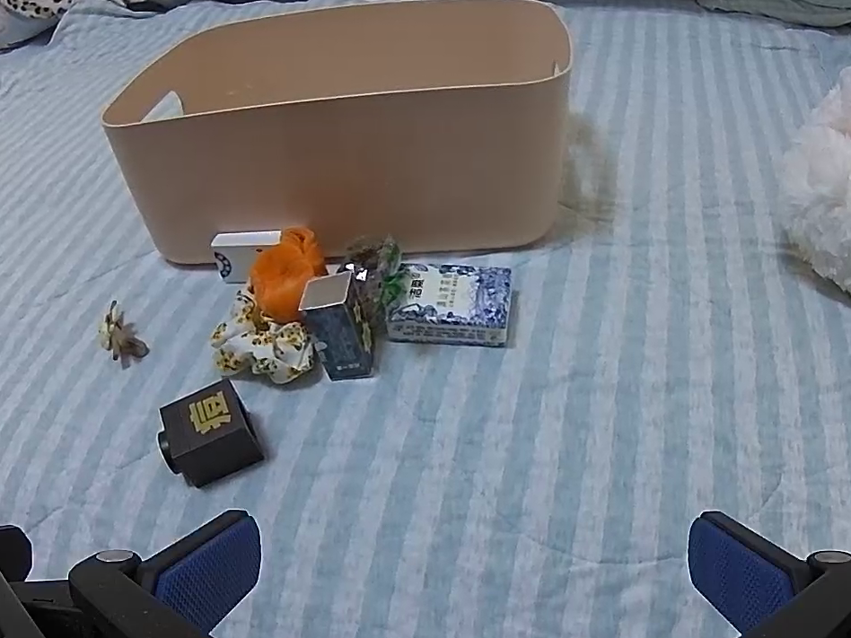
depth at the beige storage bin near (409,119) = 0.338 metres.
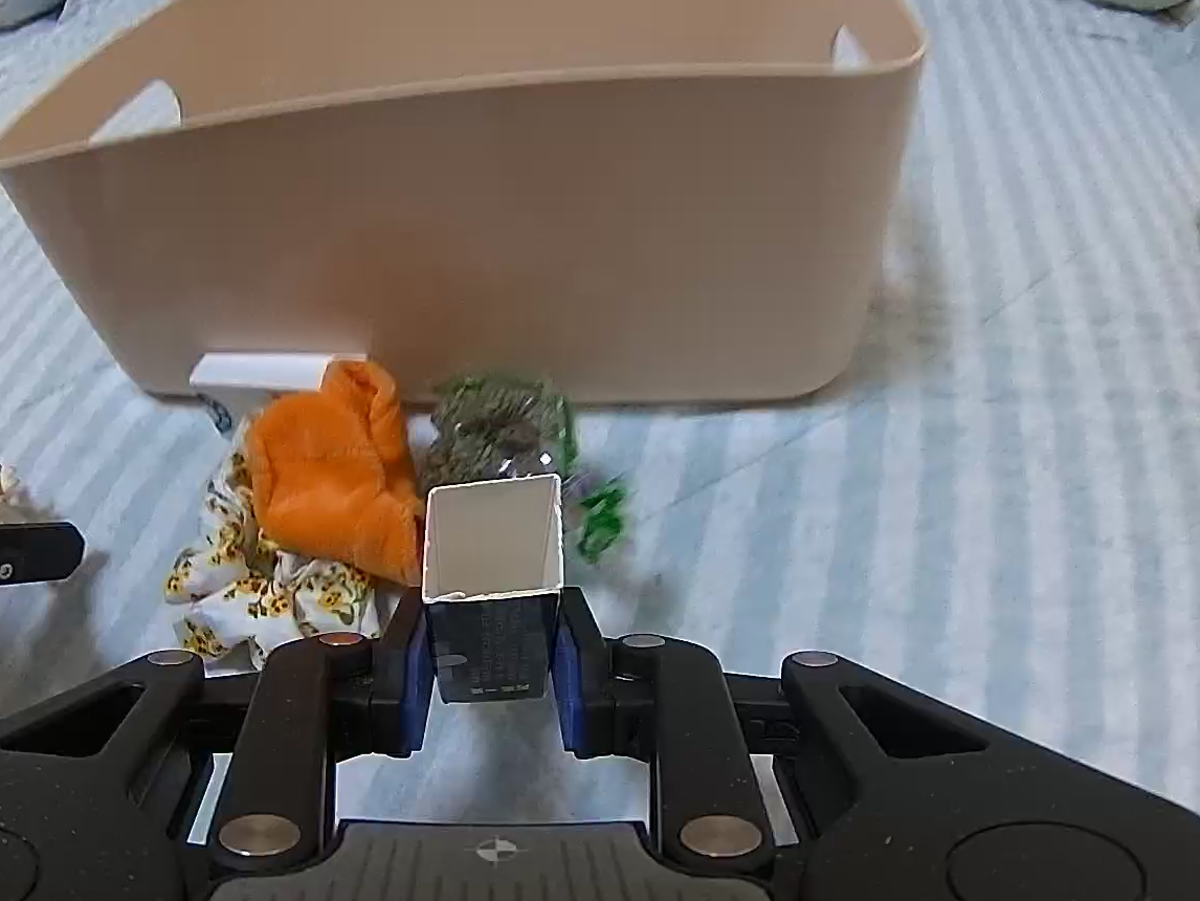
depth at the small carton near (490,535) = 0.122 metres.
